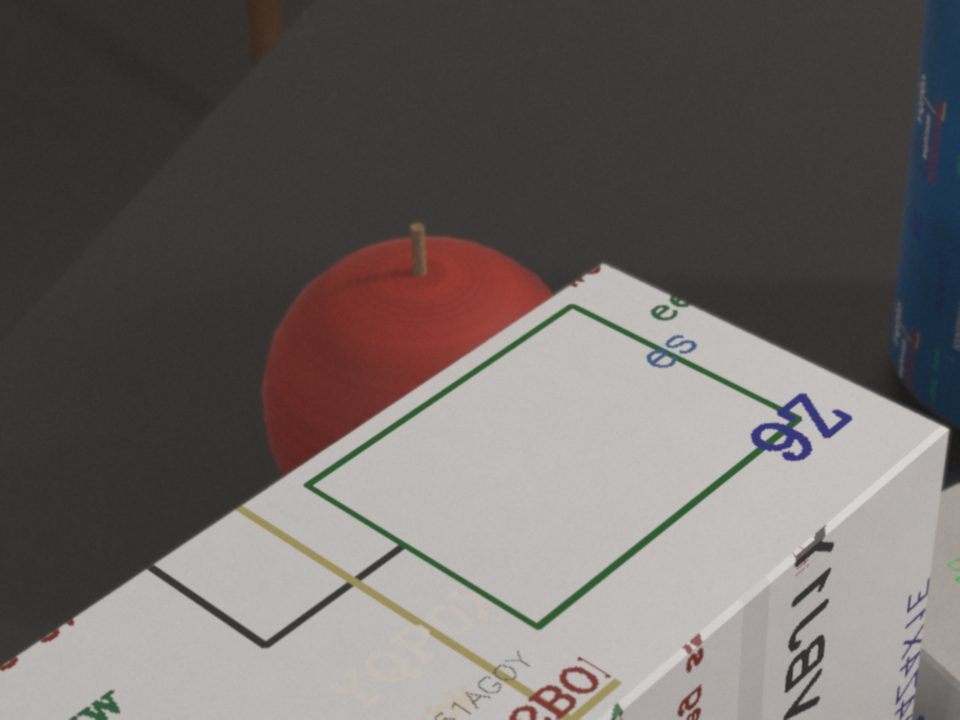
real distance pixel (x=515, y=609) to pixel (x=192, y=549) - 44 mm
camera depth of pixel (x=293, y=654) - 267 mm
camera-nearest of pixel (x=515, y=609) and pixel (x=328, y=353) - Pixel (x=515, y=609)
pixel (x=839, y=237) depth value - 510 mm
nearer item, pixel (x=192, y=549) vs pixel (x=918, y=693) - Pixel (x=192, y=549)
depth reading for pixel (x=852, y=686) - 310 mm
